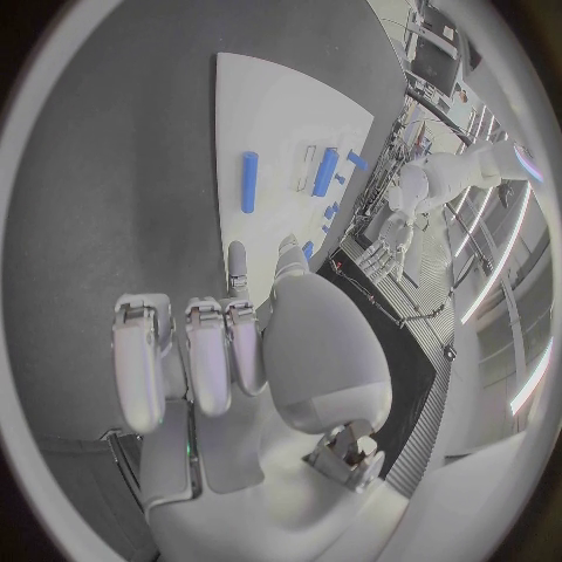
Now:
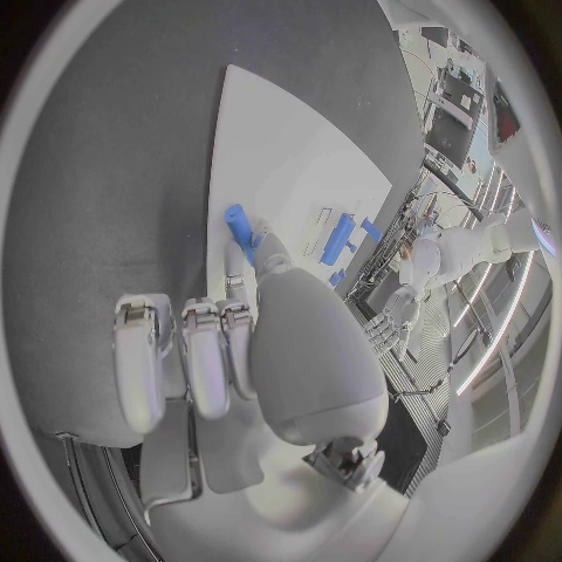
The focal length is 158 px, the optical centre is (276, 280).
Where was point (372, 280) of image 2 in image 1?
[369, 213]
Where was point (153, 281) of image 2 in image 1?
[177, 237]
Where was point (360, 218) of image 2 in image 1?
[344, 151]
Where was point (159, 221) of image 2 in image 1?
[179, 185]
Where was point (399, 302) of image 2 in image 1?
[393, 228]
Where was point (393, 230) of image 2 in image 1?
[384, 160]
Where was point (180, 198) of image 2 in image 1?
[194, 162]
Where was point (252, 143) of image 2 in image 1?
[244, 107]
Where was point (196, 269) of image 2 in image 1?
[210, 219]
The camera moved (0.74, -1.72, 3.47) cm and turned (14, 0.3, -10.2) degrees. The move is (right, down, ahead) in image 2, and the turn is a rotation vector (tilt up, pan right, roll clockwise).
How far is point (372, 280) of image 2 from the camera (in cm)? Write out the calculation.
In image 1: (369, 213)
Lens distortion: too large to triangulate
Depth ≈ 80.8 cm
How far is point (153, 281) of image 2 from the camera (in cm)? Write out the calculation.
In image 1: (177, 237)
Lens distortion: too large to triangulate
Depth ≈ 10.8 cm
